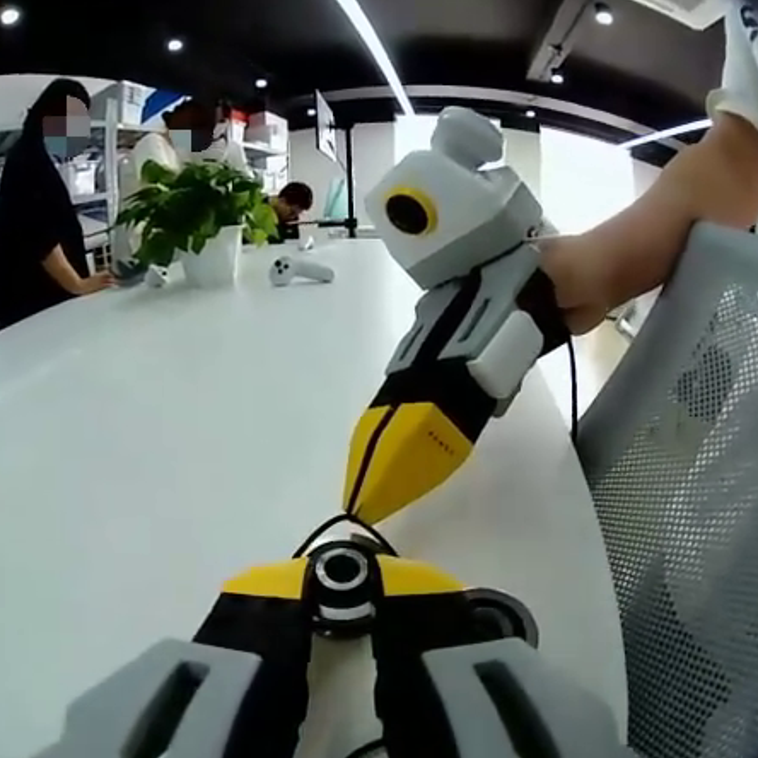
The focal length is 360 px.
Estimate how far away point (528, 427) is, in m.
0.235
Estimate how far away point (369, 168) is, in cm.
469.1
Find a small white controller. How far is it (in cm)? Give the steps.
Position in the image: (285, 268)
Edge pixels: (270, 271), (332, 271)
Size in the image = 332 - 270 = 62 px
Actual size ≈ 12.1 cm
Distance = focal length * actual size / size in the image = 360 * 12.1 / 62 = 70.3 cm
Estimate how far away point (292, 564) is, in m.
0.105
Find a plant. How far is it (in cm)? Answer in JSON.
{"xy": [180, 209], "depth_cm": 59.1}
